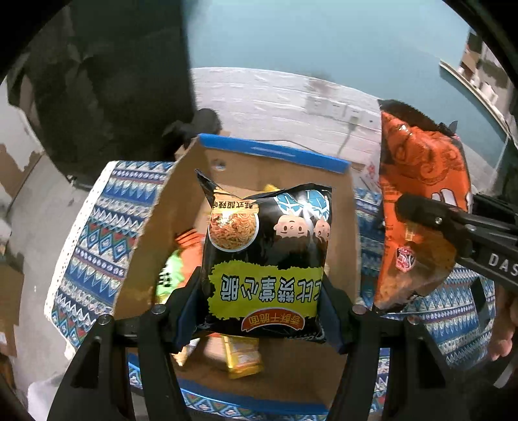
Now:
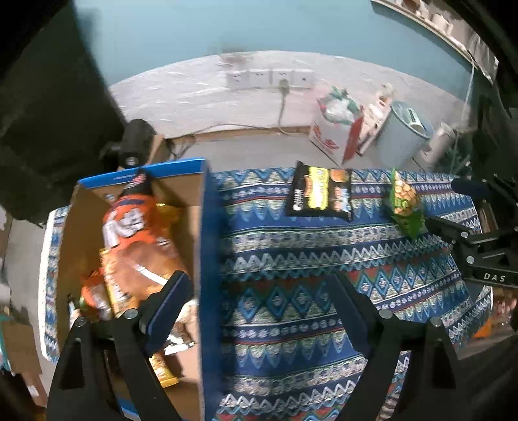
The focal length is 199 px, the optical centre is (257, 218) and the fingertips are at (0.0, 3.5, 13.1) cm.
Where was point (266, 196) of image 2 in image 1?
[363, 209]
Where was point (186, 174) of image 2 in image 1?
[326, 170]
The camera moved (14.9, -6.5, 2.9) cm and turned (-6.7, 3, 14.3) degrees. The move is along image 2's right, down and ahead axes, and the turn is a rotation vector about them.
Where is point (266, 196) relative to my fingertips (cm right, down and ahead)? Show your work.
In image 1: (363, 209)
Lens distortion: too large to triangulate
Estimated depth ≈ 30.4 cm
Right of the camera = (x - centre x) × depth / focal length = (266 - 257) × 30.4 / 199 = 1.4 cm
Down from the camera = (y - centre y) × depth / focal length = (196 - 218) × 30.4 / 199 = -3.4 cm
From the fingertips = (right, down, depth) - fingertips = (1.4, -3.4, 30.4) - (0.0, 3.5, 13.1) = (1.4, -6.9, 17.3) cm
Between the fingers? no
